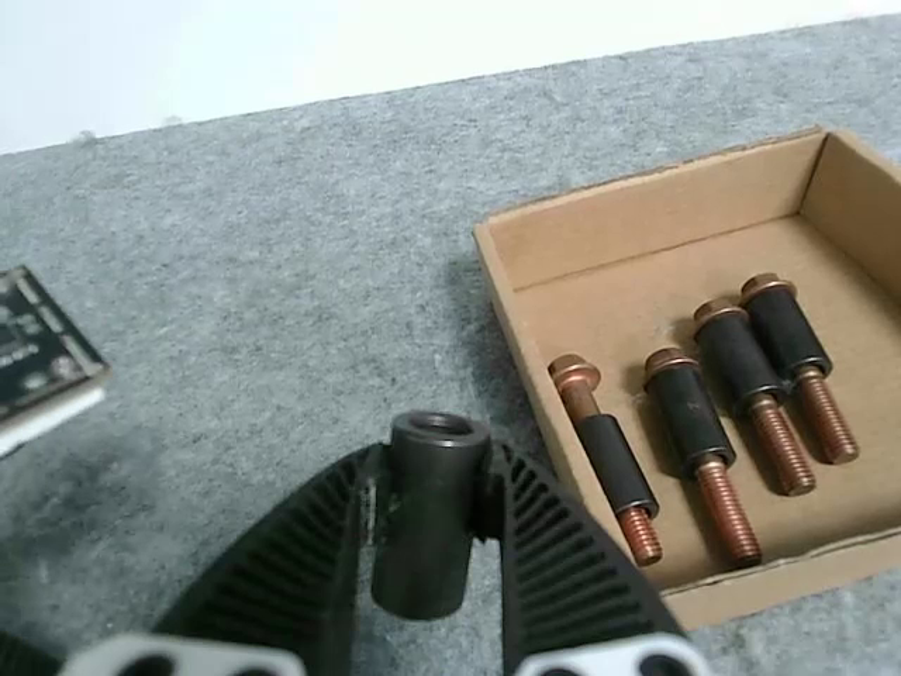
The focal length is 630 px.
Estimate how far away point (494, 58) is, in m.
0.412
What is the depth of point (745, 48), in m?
0.394
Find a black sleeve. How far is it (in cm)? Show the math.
Pixel: (425, 551)
Edge pixels: (417, 620), (442, 413)
Apparent span = √((442 − 417)² + (620 − 413)²) = 209 px
Actual span ≈ 4.0 cm
Depth = focal length × actual span ÷ apparent span = 630 × 4.0 ÷ 209 = 12.1 cm
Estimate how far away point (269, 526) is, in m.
0.096
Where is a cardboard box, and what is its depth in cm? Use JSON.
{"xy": [634, 227], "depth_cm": 26.2}
